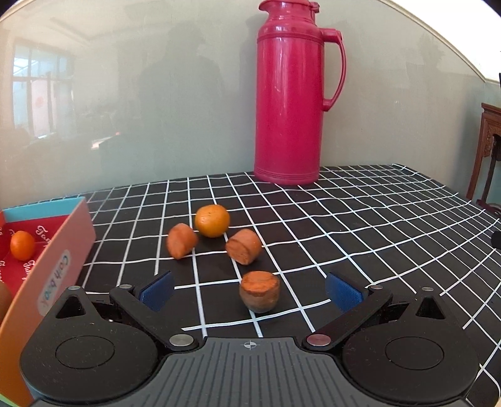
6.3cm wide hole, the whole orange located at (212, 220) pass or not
Yes
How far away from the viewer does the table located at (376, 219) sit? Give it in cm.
Roughly 31.1cm.
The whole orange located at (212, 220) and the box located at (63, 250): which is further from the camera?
The more distant is the whole orange.
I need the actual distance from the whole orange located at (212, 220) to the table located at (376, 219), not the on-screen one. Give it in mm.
Estimated: 235mm.
